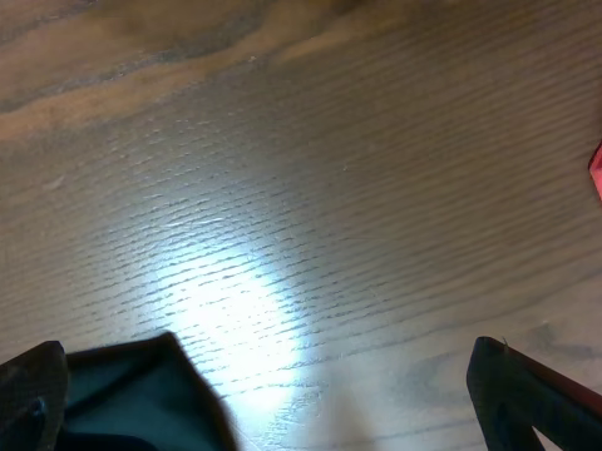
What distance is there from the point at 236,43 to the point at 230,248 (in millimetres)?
98

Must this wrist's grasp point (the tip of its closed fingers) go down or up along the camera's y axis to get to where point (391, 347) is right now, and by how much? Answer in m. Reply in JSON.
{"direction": "down", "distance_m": 0.036}

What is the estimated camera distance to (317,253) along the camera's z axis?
214 millimetres

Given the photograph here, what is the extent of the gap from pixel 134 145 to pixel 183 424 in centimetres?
16.7

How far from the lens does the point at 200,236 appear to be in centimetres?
20.4

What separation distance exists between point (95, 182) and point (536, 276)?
0.236m

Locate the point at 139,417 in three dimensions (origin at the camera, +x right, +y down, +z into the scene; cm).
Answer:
(-9.7, 11.6, 23.6)

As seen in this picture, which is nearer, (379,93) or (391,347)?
(379,93)

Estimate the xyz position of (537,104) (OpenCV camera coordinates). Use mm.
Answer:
(111, -57, 201)

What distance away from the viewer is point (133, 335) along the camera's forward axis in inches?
8.61

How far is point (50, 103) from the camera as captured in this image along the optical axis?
175 mm

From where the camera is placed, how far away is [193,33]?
0.566 feet

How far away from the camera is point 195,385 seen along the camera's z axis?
0.234 metres

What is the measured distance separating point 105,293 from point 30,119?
9.4cm

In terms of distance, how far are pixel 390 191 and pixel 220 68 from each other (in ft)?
0.329

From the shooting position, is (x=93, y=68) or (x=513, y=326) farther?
(x=513, y=326)

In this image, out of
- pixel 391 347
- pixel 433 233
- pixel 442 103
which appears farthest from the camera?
pixel 391 347

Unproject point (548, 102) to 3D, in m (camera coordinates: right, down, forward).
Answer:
(0.116, -0.058, 0.201)

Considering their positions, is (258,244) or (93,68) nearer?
(93,68)

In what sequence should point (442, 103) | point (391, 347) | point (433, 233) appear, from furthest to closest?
point (391, 347) → point (433, 233) → point (442, 103)

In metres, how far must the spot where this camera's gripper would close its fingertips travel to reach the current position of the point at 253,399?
0.164

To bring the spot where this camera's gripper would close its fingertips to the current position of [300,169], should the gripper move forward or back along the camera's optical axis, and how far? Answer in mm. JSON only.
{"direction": "forward", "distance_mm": 104}

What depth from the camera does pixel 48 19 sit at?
16.4cm

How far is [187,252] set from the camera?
206 mm

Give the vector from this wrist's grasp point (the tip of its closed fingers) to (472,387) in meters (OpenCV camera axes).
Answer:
(0.049, 0.004, 0.005)

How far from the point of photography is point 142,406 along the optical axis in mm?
234

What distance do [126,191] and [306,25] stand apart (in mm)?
113
